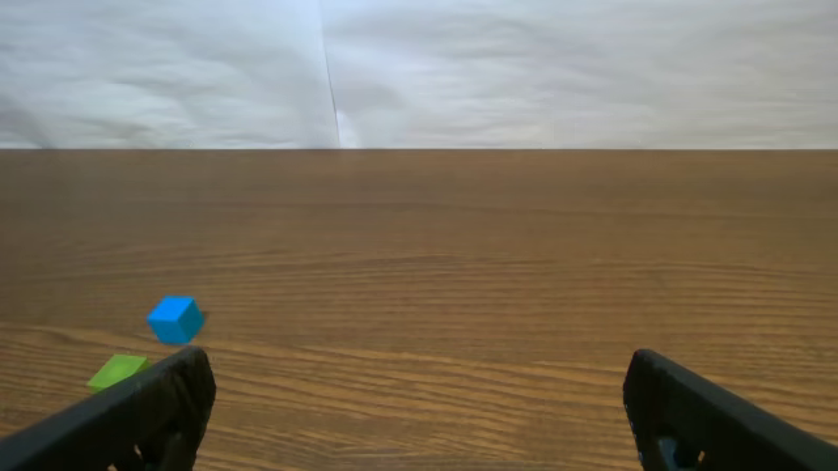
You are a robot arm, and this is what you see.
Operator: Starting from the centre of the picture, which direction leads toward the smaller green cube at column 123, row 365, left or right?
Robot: Left.
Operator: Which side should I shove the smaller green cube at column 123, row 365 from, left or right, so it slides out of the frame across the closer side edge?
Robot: Right.
